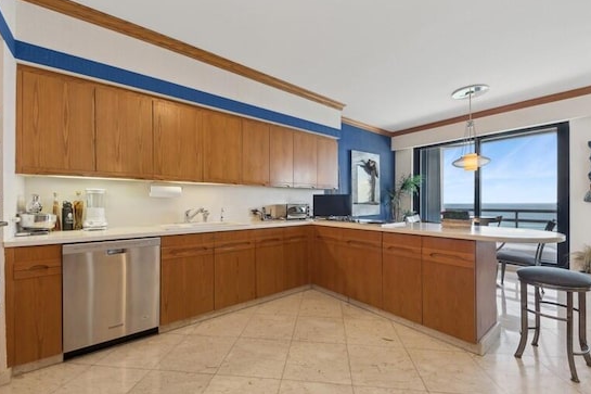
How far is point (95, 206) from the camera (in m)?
2.553
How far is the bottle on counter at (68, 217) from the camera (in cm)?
243.6
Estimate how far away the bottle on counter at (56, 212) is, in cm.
247.9
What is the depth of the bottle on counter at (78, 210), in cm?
254.7
